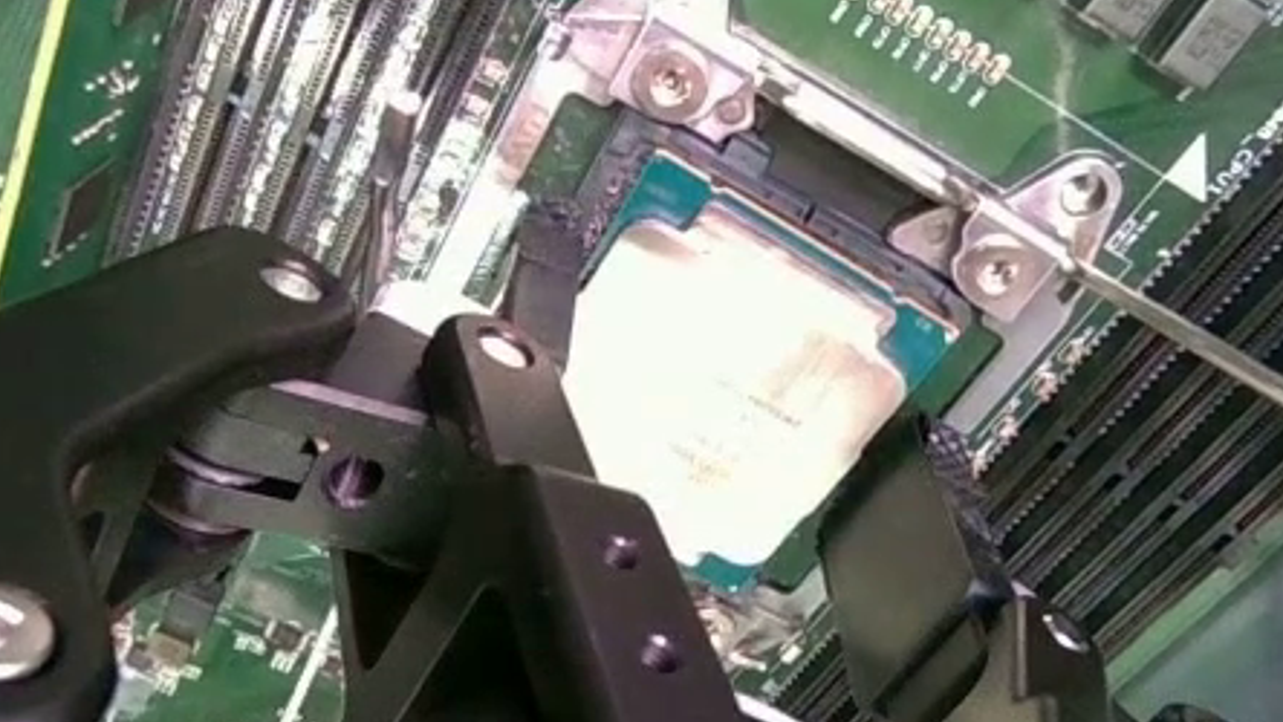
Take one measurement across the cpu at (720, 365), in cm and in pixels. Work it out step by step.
True size ≈ 4.3 cm
Edges: (596, 269), (847, 464)
Apparent size = √((847 − 596)² + (464 − 269)²) = 318 px
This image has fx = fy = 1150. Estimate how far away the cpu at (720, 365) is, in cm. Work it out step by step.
Depth = focal length × true size / apparent size = 1150 × 4.3 / 318 = 15.6 cm
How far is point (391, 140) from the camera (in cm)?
14.1
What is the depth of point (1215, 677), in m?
0.17
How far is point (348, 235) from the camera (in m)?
0.15
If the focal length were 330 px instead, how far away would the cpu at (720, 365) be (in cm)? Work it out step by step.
Depth = focal length × true size / apparent size = 330 × 4.3 / 318 = 4.5 cm
